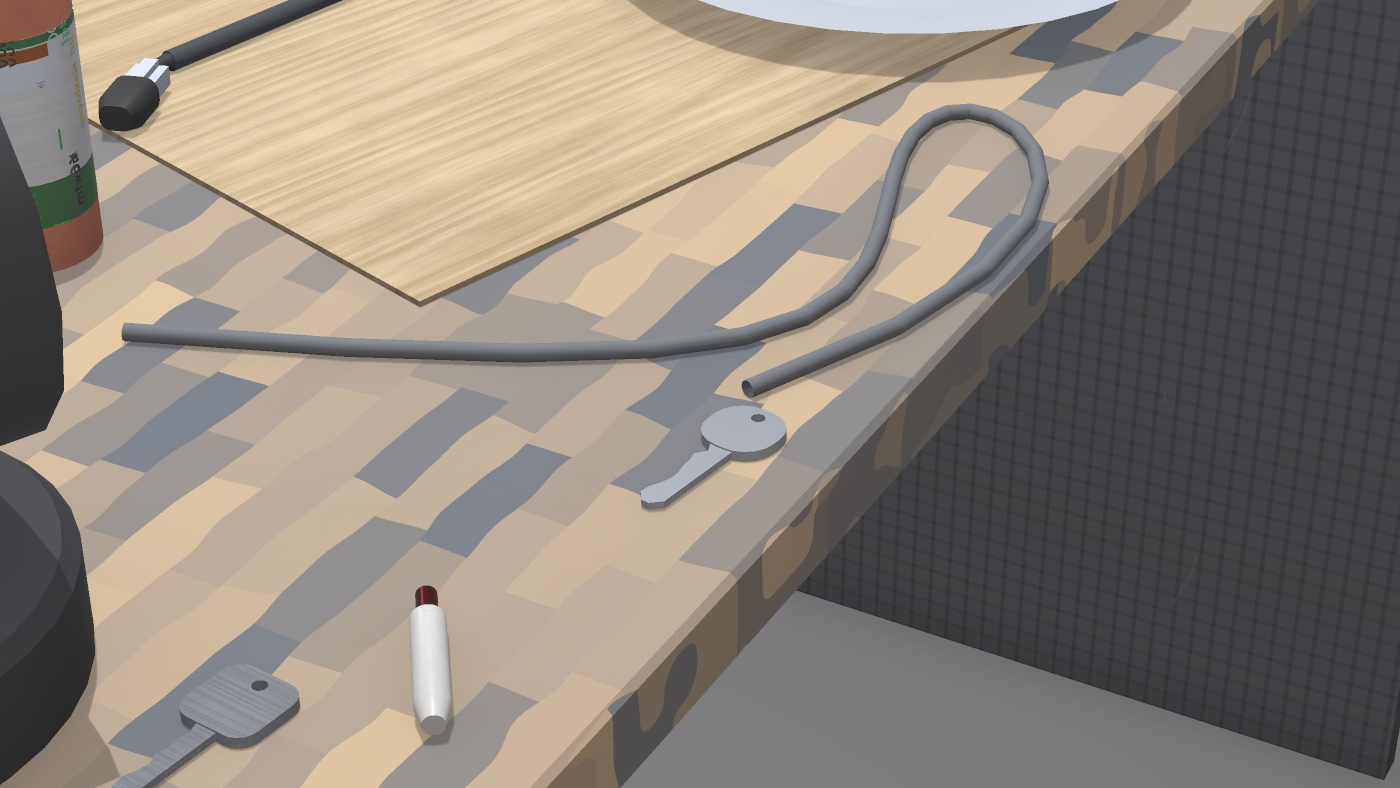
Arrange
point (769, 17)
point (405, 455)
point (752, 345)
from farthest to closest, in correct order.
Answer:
point (769, 17) → point (752, 345) → point (405, 455)

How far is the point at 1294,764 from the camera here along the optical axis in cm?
161.8

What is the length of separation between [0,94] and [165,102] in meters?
0.129

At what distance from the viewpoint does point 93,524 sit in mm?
702

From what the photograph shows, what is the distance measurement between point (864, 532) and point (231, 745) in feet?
3.640

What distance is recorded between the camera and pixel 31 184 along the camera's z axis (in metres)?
0.797

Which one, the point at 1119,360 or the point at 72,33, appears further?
the point at 1119,360

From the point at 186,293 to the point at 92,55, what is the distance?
17.1 cm

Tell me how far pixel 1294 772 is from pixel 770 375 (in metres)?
0.948

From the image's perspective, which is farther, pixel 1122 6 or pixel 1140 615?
pixel 1140 615

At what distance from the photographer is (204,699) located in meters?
0.635

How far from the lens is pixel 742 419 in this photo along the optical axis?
73.8 cm

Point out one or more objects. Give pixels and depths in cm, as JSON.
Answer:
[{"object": "key", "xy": [723, 446], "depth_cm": 72.6}]

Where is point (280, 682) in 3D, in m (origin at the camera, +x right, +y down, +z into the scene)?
(-0.099, 0.068, 0.641)

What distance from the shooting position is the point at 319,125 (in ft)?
2.925

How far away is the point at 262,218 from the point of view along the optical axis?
841mm

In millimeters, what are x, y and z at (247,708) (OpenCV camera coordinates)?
(-105, 73, 633)

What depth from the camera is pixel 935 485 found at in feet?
5.471
